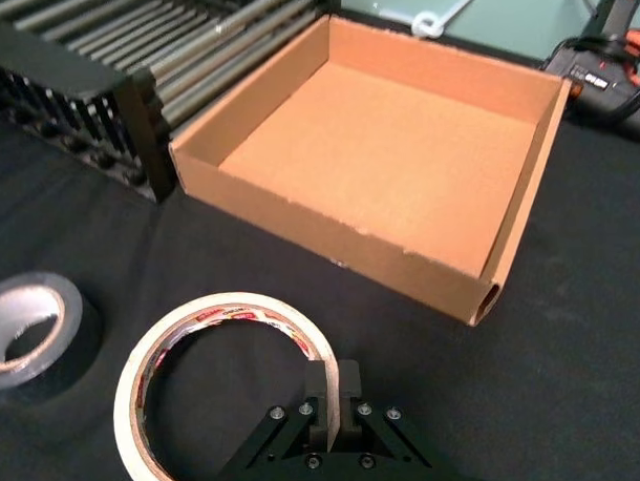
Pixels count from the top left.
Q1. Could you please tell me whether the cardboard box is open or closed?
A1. Open at the top

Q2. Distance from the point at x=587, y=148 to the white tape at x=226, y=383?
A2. 29.9 cm

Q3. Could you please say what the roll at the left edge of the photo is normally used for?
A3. Sticking or sealing things together

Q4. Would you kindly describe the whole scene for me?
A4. A black gripper is holding a pale roll of tape above a dark, cloth-like surface. A shallow brown cardboard box sits beyond it, with a set of metal rollers in a black frame at the upper left. Another roll of tape, dark grey on the outside, is at the left edge.

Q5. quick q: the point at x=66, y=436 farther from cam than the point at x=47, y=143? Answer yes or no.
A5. no

